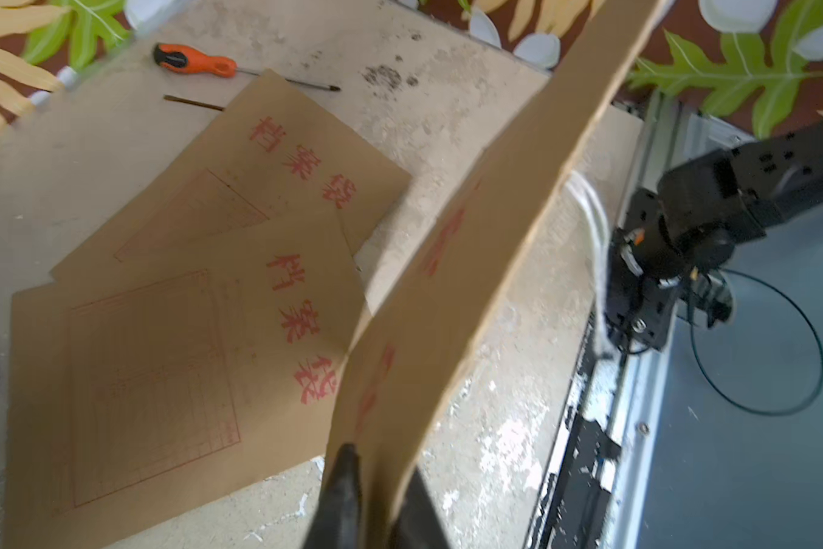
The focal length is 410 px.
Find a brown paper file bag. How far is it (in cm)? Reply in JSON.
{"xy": [177, 358], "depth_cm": 39.5}
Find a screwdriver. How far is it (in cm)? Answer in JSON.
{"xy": [182, 59], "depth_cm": 55.5}
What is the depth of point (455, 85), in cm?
61.7
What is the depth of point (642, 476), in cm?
39.2
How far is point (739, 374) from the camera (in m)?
0.447
